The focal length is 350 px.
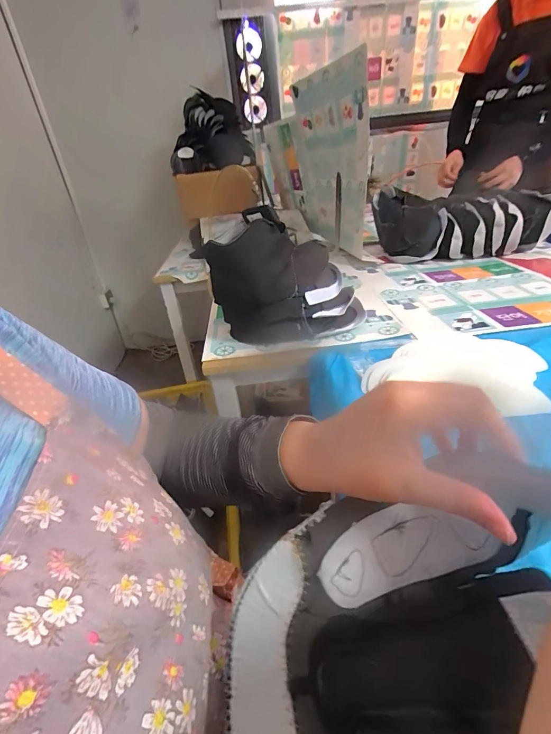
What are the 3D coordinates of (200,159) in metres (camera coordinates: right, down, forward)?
(-0.271, -0.745, 1.269)

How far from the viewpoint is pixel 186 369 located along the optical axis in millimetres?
1371

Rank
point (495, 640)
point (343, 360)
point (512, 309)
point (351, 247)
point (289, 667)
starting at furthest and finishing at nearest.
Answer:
point (351, 247) → point (512, 309) → point (343, 360) → point (289, 667) → point (495, 640)

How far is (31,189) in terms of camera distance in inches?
72.24

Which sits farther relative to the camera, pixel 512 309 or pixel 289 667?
pixel 512 309

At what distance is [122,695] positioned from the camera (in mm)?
173

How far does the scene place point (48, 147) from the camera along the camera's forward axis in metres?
1.74

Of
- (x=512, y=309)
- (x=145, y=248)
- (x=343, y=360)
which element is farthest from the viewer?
(x=145, y=248)

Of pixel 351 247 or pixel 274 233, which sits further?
pixel 351 247

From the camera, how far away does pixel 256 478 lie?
278mm

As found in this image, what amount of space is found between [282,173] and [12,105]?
1.32 meters

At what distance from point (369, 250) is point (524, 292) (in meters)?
0.51

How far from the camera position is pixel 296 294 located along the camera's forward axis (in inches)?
25.40

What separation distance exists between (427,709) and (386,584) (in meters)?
0.06

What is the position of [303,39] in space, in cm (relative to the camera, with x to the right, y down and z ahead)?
(10.2, -117.8, 127.1)

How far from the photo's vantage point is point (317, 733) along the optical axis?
21.8cm

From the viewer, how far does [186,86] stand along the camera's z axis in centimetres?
132.1

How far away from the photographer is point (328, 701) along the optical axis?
22.4 centimetres

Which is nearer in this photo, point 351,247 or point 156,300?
point 351,247

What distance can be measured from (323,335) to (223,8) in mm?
1291

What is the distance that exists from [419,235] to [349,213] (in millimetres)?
208

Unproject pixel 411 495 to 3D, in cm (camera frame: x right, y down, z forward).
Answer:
(8.3, 7.9, 21.7)

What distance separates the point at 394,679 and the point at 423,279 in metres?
0.87
